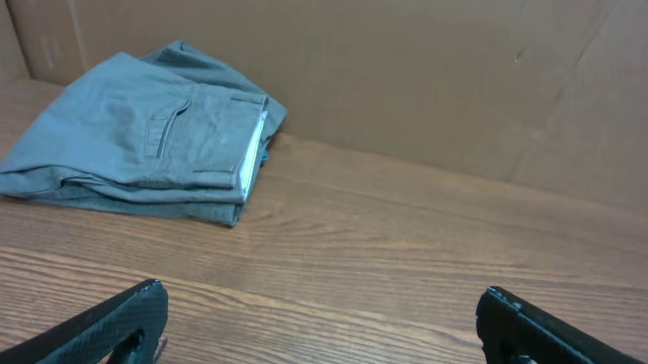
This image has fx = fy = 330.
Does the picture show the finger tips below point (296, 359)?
no
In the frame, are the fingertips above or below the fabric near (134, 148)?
below
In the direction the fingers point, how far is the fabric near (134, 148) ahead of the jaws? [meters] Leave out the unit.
0.280
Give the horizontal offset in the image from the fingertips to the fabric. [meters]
left by 0.218
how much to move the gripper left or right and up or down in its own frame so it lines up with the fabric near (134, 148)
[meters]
left by 0.218 / down by 0.056
